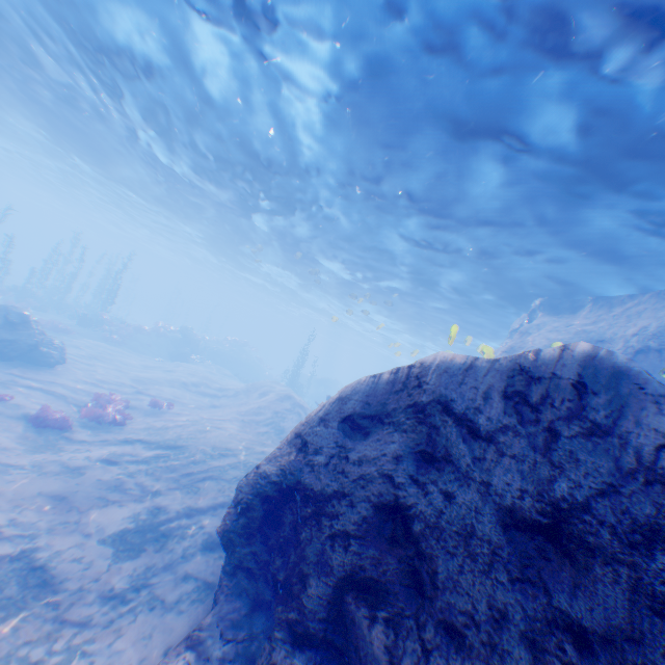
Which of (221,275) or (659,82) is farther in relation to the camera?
(221,275)

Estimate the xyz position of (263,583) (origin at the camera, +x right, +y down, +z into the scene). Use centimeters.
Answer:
(-114, 415, 550)

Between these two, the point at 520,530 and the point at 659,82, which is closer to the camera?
the point at 520,530

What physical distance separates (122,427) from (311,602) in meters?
12.0

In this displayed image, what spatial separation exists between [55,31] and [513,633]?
1994 centimetres

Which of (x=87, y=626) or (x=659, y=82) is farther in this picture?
(x=659, y=82)

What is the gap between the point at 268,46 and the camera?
880 centimetres

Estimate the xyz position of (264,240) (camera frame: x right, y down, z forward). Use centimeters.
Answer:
(-534, -722, 2609)

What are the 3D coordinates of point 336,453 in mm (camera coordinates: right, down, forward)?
(56, 1866, 5125)

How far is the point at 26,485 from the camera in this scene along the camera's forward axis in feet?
26.4

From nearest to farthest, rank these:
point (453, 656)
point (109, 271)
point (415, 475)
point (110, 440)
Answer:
point (453, 656), point (415, 475), point (110, 440), point (109, 271)

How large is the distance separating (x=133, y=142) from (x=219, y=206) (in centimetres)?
573

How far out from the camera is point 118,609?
19.0ft

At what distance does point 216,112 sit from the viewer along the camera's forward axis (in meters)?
12.6

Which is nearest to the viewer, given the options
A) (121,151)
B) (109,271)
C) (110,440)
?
(110,440)

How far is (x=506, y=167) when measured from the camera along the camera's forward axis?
369 inches

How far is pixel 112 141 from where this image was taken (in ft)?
64.6

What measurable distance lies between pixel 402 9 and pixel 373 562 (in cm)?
963

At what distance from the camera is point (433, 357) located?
4746 mm

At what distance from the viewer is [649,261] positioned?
34.6ft

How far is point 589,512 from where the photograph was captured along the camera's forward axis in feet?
9.72

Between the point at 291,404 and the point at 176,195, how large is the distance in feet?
59.1

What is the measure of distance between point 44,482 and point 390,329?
114 feet
